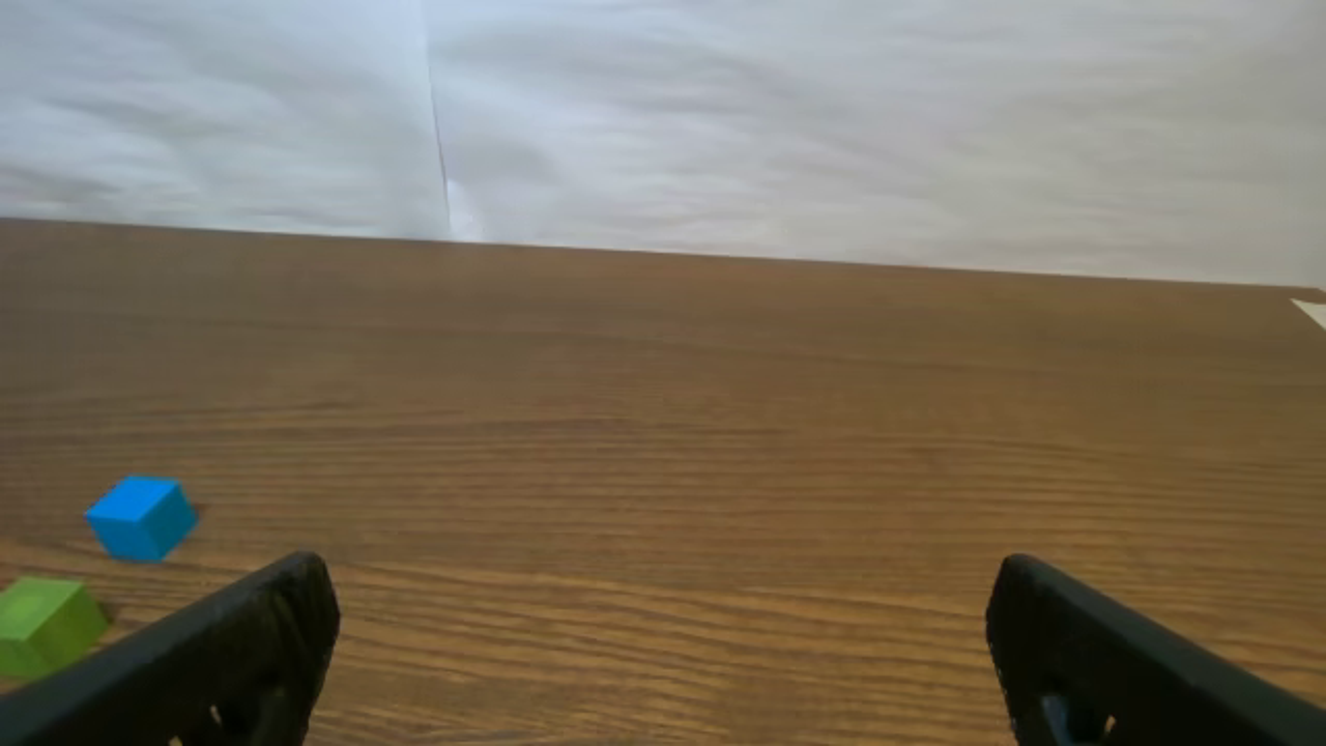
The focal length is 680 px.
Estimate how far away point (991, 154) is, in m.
0.57
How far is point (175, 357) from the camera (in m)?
0.46
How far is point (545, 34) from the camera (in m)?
0.54
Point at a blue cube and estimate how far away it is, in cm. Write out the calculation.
Position in the image: (141, 517)
Edge pixels: (114, 485), (171, 551)
Size in the image = sqrt((171 - 114)^2 + (551 - 485)^2) = 87 px
Physical size ≈ 4.1 cm
Depth = focal length * physical size / size in the image = 680 * 4.1 / 87 = 32.0 cm
